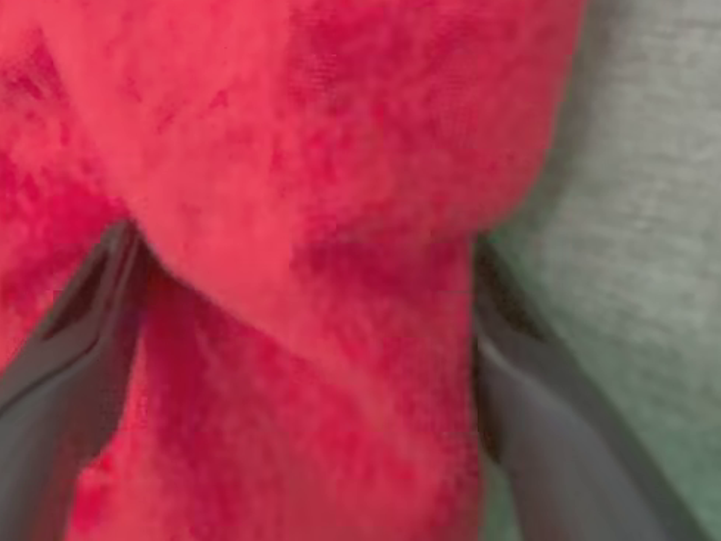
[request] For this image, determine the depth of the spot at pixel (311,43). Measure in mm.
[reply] 76
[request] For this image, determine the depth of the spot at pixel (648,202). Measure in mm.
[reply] 81
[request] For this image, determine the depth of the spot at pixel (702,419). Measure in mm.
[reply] 83
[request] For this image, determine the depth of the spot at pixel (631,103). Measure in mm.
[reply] 80
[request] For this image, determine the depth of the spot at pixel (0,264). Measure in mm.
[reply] 106
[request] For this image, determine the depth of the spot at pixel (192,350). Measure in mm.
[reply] 102
